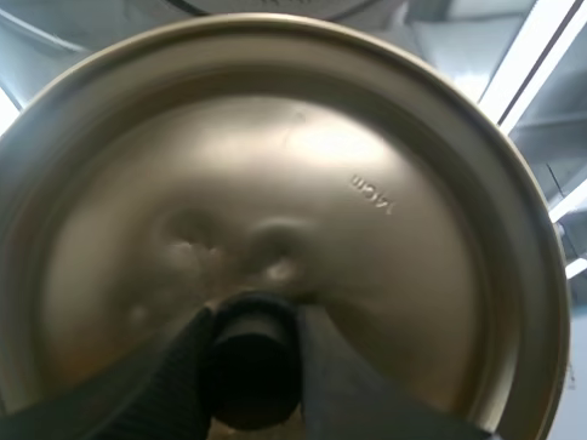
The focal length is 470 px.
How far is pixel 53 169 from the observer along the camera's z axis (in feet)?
0.443

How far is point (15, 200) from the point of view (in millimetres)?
134

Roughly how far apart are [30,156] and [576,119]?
2638 millimetres

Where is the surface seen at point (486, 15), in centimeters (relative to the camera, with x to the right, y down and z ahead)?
(79.8, -84.6, 190.4)

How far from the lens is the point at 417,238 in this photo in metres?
0.139

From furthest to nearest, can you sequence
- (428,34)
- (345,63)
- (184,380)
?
(428,34)
(345,63)
(184,380)

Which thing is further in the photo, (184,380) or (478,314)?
(478,314)

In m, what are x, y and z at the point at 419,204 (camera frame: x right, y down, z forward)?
(0.037, -0.005, 0.139)

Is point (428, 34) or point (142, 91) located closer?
point (142, 91)

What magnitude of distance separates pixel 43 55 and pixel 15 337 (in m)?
2.078

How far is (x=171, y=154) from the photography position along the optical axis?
0.139 m

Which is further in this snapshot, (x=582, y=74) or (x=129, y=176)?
(x=582, y=74)

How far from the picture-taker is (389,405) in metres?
0.067

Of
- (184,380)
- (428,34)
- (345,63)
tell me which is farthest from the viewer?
(428,34)

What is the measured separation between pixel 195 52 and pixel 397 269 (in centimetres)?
8.4

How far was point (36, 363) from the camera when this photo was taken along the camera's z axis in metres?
0.145

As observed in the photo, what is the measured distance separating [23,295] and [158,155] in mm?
57

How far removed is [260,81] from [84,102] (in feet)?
0.158

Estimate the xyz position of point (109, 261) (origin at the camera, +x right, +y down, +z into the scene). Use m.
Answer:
(-0.055, 0.012, 0.143)

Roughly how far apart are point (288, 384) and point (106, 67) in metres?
0.096

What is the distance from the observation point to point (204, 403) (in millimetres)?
115

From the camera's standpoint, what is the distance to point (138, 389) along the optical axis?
8.2cm

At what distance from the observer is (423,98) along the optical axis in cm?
12.9
